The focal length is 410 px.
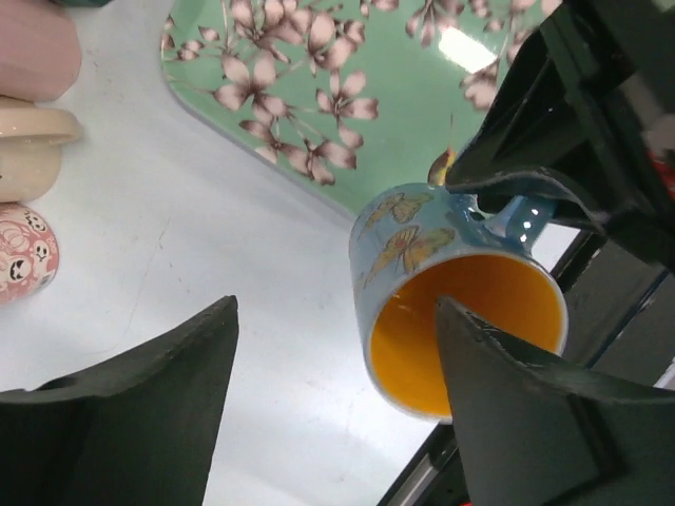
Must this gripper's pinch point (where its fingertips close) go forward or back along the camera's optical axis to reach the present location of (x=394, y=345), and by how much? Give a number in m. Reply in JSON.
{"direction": "forward", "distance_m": 0.060}

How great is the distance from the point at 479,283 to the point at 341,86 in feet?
0.640

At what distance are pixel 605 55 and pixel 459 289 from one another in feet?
0.457

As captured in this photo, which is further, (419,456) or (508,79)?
(419,456)

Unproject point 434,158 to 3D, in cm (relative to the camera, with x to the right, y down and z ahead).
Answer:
(7.6, -7.9, 33.5)

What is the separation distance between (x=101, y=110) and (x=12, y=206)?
4.55 inches

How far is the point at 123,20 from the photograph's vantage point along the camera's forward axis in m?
0.327

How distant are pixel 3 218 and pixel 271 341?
24.2 centimetres

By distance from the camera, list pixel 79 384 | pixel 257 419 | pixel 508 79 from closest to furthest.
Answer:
pixel 79 384, pixel 508 79, pixel 257 419

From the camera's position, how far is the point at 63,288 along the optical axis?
38.1cm

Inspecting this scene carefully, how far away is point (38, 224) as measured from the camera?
0.358m

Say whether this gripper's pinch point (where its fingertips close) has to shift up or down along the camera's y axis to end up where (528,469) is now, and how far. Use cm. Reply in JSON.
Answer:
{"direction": "down", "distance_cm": 2.2}

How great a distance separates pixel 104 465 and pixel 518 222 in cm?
15.2

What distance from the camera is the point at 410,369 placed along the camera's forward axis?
0.196 meters

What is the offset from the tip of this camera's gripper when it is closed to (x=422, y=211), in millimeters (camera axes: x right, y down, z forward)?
(38, -37, 32)

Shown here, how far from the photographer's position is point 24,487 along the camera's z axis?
0.178 ft

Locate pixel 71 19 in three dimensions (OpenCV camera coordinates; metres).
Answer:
(-0.217, -0.190, 0.328)

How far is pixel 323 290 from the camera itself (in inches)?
14.53

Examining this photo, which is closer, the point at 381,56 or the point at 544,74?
the point at 544,74

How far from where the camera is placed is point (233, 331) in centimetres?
14.5

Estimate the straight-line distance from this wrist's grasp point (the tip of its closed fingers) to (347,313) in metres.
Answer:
0.226

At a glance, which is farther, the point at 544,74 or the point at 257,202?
the point at 257,202

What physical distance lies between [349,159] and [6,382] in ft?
1.323

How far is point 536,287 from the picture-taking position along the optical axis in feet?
0.578

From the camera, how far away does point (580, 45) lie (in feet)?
0.404

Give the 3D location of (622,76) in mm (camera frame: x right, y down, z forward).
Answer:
(77, -49, 112)

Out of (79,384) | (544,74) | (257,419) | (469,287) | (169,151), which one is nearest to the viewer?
(79,384)
